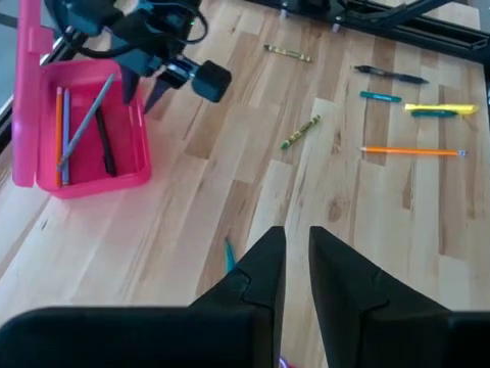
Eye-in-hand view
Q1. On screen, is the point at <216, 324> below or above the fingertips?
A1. below

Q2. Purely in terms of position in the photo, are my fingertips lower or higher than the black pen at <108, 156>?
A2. lower

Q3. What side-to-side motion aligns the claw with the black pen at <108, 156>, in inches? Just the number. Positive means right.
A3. -9

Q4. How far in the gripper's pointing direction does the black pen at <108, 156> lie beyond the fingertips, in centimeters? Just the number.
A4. 35

